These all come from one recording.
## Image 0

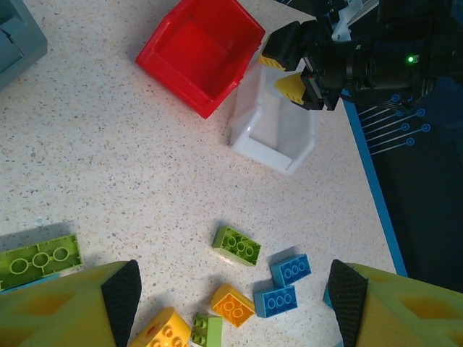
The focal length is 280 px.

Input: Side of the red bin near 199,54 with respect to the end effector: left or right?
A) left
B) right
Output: A
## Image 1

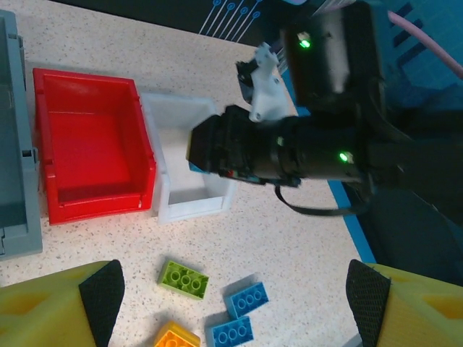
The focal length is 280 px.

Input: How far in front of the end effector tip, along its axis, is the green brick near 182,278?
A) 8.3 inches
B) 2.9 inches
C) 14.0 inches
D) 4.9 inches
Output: A
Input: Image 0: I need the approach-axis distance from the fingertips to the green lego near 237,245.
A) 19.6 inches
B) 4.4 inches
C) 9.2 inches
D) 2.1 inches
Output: C
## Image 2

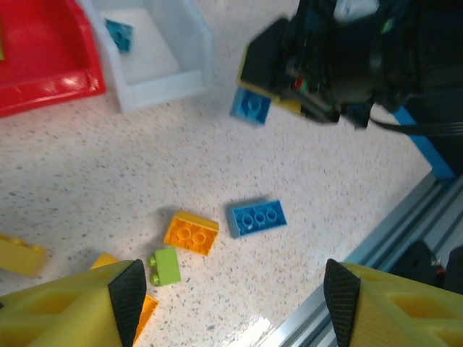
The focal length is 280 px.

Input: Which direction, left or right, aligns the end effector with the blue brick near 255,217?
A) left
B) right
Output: B
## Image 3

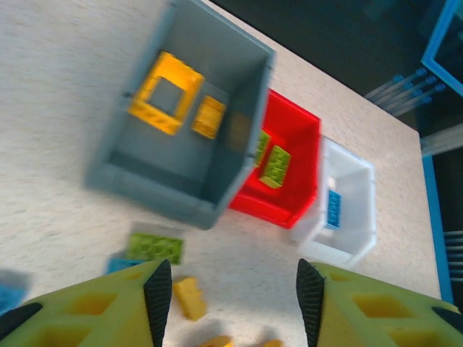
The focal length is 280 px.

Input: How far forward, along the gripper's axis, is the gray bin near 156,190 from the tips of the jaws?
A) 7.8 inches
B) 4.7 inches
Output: A
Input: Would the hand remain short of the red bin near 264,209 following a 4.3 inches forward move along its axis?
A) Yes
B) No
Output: A
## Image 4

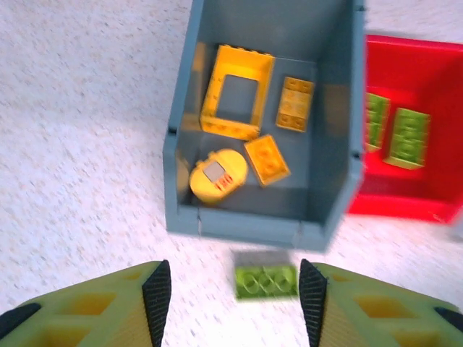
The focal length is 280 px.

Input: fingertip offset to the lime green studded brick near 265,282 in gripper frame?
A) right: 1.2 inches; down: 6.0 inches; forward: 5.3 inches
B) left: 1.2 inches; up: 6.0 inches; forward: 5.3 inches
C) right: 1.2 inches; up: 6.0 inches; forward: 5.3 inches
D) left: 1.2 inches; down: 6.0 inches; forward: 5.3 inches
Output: A
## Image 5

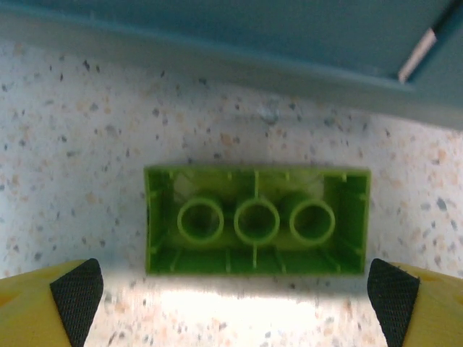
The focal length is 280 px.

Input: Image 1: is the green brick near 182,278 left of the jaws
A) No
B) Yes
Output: B
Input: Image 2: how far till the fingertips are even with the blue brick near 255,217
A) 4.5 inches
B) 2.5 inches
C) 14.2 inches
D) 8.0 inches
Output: D
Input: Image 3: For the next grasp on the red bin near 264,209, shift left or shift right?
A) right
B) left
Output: A
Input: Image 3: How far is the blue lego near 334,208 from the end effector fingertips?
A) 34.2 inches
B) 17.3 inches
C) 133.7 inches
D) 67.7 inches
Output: B
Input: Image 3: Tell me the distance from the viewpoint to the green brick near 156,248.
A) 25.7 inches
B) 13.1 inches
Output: B
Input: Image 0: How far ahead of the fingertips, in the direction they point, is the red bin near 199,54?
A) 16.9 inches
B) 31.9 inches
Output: A
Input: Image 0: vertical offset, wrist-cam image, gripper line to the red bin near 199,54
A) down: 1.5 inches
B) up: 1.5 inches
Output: B
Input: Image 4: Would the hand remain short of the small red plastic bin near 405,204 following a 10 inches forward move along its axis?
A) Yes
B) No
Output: B
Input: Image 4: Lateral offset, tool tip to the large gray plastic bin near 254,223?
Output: Right: 0.7 inches
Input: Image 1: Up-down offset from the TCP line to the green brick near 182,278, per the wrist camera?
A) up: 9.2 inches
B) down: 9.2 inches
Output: B
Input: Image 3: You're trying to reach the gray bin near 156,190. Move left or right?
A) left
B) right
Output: A
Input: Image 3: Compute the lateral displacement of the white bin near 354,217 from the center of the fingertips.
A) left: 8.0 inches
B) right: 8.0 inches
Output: B
